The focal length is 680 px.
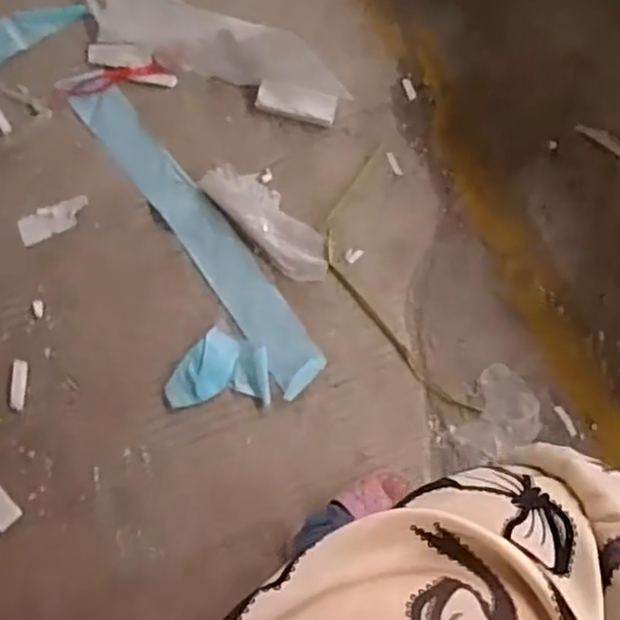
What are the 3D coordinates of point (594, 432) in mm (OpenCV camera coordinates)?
(542, 232, 1250)

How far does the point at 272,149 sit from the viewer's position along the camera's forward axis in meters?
1.428

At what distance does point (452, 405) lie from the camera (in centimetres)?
128.1

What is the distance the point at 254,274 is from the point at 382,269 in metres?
0.255

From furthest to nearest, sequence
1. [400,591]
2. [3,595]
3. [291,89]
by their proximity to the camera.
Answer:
[291,89], [3,595], [400,591]

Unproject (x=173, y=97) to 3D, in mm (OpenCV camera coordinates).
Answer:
(-280, -443, 1451)

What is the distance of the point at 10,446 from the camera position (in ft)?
4.319

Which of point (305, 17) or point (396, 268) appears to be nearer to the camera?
point (396, 268)

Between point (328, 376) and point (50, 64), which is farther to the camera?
point (50, 64)

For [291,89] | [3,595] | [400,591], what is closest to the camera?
[400,591]

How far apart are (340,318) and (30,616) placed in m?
0.747

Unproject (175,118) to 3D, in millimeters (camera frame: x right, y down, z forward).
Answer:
(-275, -396, 1445)

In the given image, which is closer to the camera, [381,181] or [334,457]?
[334,457]

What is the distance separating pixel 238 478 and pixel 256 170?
615 mm

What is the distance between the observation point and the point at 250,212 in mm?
1391

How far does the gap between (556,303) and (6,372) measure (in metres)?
1.063

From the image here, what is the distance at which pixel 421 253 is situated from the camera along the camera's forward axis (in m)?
1.354

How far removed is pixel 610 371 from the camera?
1.266 m

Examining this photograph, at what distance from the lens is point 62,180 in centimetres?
143.6

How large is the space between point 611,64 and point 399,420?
89.0 centimetres

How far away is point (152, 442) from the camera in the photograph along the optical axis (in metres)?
1.303

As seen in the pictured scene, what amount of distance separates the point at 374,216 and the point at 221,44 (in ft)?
1.595

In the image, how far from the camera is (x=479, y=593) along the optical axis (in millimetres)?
201
